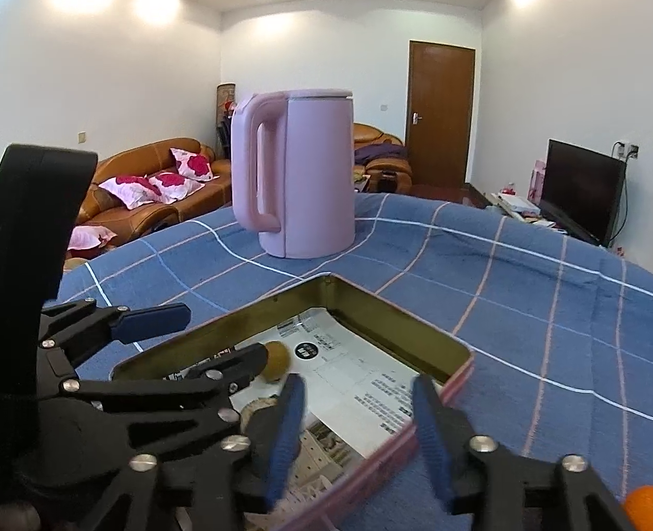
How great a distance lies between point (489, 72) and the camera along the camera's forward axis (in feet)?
9.847

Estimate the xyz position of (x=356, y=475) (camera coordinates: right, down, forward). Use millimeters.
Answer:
(11, 90, 116)

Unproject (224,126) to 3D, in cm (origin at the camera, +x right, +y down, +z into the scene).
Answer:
(-132.7, -179.6, 367.5)

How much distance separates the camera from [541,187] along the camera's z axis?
1.828 metres

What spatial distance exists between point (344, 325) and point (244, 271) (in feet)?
0.534

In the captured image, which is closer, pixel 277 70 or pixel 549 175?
pixel 549 175

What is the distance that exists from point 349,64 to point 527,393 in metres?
4.365

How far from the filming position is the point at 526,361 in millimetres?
225

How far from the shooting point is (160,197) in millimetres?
2106

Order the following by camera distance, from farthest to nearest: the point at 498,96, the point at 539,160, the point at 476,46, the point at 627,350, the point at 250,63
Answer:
the point at 250,63 → the point at 476,46 → the point at 498,96 → the point at 539,160 → the point at 627,350

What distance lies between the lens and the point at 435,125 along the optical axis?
3779mm

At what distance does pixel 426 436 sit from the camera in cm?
8.4

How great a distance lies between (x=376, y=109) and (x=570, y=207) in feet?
9.904

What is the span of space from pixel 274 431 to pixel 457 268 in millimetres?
333

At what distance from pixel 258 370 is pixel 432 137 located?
170.83 inches

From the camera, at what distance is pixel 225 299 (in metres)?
0.324

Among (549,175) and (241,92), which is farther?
(241,92)

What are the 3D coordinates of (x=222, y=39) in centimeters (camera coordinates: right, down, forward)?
(-157.5, -330.0, 359.4)

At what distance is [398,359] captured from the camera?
240 millimetres

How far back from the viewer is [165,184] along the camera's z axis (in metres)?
2.240

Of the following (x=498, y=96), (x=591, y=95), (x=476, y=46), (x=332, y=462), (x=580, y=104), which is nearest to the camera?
(x=332, y=462)

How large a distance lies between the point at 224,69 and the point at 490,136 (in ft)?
11.954
